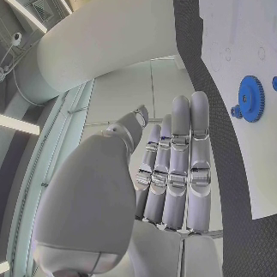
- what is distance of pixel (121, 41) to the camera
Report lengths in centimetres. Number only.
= 104.4
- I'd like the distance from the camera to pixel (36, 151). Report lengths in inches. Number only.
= 47.1
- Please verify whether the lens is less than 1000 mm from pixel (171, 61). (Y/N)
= N
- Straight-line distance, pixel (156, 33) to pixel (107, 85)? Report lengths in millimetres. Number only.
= 944
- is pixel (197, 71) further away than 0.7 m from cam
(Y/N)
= N
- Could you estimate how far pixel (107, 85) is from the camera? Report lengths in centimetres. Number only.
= 165.7
